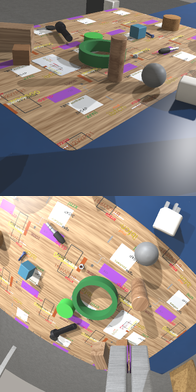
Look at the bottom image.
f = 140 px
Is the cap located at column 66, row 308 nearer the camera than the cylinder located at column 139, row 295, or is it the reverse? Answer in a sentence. Comparing the cap located at column 66, row 308 with the cylinder located at column 139, row 295, the nearer to the camera is the cylinder.
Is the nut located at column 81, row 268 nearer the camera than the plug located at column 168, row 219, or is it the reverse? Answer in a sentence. Comparing the nut located at column 81, row 268 with the plug located at column 168, row 219, the nearer to the camera is the plug.
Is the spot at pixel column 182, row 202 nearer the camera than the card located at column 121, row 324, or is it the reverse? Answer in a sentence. Comparing the spot at pixel column 182, row 202 with the card located at column 121, row 324, the nearer to the camera is the spot at pixel column 182, row 202.
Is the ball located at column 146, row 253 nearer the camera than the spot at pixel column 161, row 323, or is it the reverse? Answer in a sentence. Comparing the ball located at column 146, row 253 with the spot at pixel column 161, row 323, the nearer to the camera is the ball located at column 146, row 253.
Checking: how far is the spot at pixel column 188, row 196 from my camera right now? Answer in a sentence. The spot at pixel column 188, row 196 lies at roughly 16.9 cm from the camera.
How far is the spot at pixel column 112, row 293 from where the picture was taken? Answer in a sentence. In camera coordinates, the spot at pixel column 112, row 293 has a depth of 26.9 cm.
